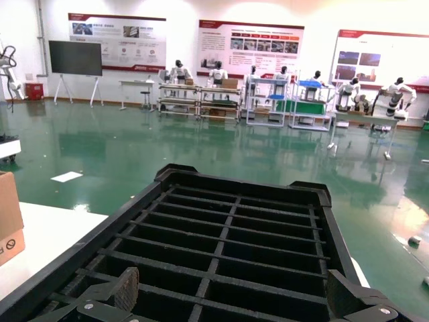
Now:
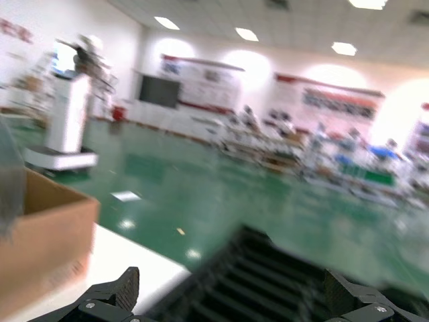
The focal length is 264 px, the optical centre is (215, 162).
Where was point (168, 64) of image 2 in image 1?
[78, 24]
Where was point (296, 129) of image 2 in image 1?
[229, 75]
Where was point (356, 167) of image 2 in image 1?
[289, 102]
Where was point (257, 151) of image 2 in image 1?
[195, 104]
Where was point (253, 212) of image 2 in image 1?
[202, 164]
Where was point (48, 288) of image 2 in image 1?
out of view
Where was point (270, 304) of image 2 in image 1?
[200, 222]
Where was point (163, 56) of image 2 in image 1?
[70, 16]
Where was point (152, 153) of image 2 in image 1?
[86, 127]
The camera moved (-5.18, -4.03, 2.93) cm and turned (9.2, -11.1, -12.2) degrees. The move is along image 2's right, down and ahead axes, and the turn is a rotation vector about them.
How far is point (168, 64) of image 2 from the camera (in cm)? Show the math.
Match in image 1: (78, 24)
Lens distortion: small
Corrected for the turn = (78, 24) rotated by (-9.2, 11.1, 12.2) degrees = (167, 64)
Parallax in x = 167 - 168 = -1 px, too small to triangulate
Depth ≈ 796.2 cm
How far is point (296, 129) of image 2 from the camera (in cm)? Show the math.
Match in image 1: (229, 75)
Lens distortion: small
Corrected for the turn = (229, 75) rotated by (-9.2, 11.1, 12.2) degrees = (293, 128)
Parallax in x = 293 - 296 = -3 px, too small to triangulate
Depth ≈ 692.7 cm
